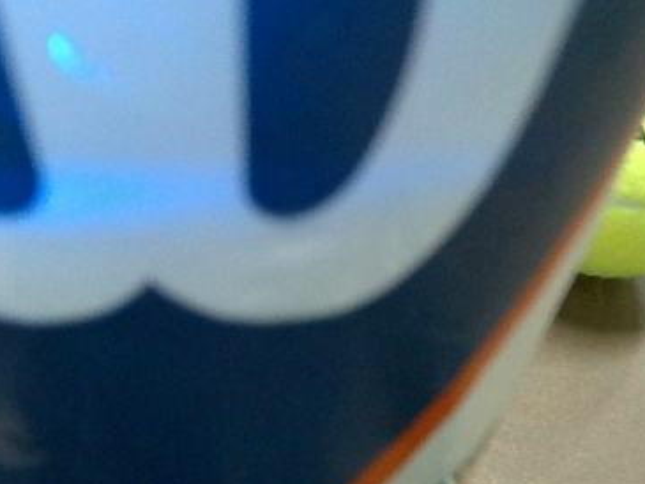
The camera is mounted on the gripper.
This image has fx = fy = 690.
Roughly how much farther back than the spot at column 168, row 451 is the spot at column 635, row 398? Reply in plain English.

The depth of the spot at column 635, row 398 minus the depth of the spot at column 168, row 451 comes out to 144 mm.

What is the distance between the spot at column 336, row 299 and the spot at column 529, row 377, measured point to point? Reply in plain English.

The actual distance between the spot at column 336, row 299 and the spot at column 529, row 377 is close to 169 mm.

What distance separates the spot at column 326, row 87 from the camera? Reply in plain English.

The distance between the camera and the spot at column 326, row 87 comes out to 65 mm.

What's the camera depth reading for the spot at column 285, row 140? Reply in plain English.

The estimated depth of the spot at column 285, row 140 from the camera is 67 mm.

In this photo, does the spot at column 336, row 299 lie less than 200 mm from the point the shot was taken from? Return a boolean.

True

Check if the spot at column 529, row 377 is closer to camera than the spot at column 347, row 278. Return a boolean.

False

